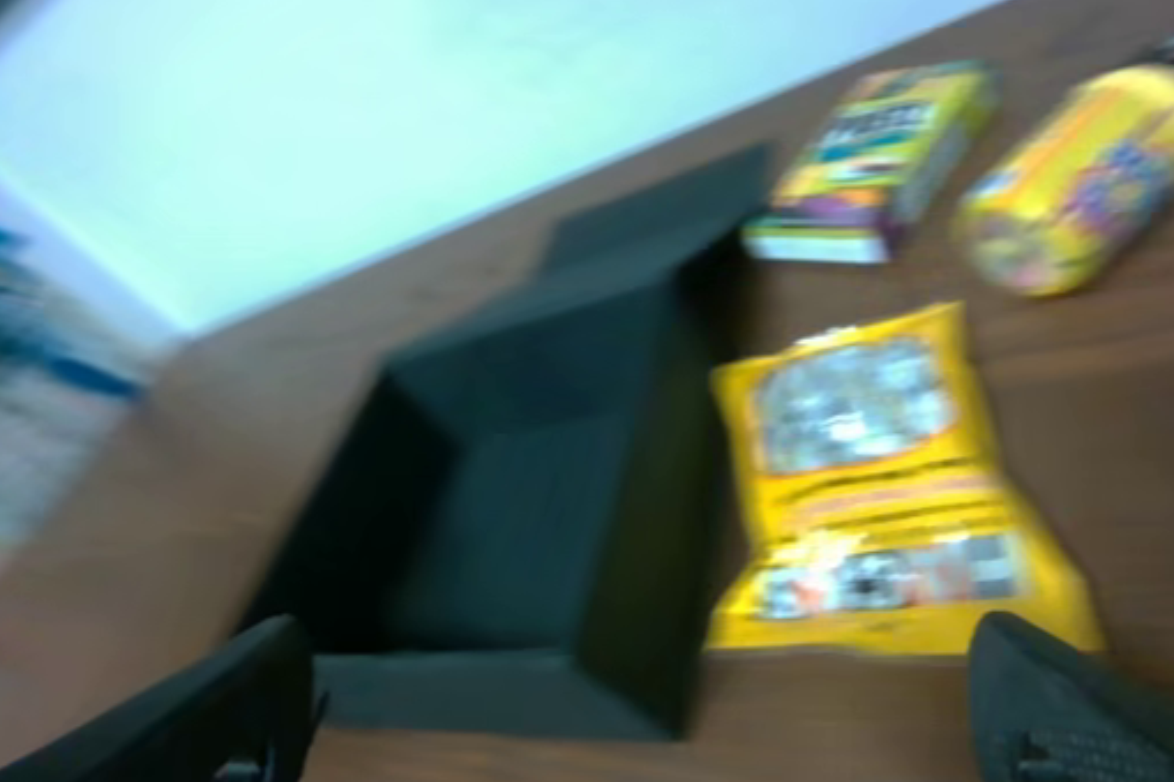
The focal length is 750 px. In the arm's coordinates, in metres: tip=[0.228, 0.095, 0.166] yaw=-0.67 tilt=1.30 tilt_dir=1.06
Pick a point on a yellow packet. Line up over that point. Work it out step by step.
Yellow packet: pixel (902, 545)
Going straight down, the gripper lands: below the image
Gap right in the image ≈ 0.020 m
Gap up in the image ≈ 0.107 m
Image right, in the arm's axes = (cos(yaw), sin(yaw)) = (cos(-0.67), sin(-0.67)) = (0.784, -0.621)
Image up, in the arm's axes = (-sin(yaw), cos(yaw)) = (0.621, 0.784)
Move = gap right · image right + gap up · image up = 0.020 · (0.784, -0.621) + 0.107 · (0.621, 0.784) = (0.082, 0.071) m
Target = tip + move = (0.228, 0.095) + (0.082, 0.071) = (0.310, 0.166) m
Length of the move = √(0.082² + 0.071²) = 0.108 m
Lined up before moving (within 0.02 m)? 0.108 ≥ 0.02, so no
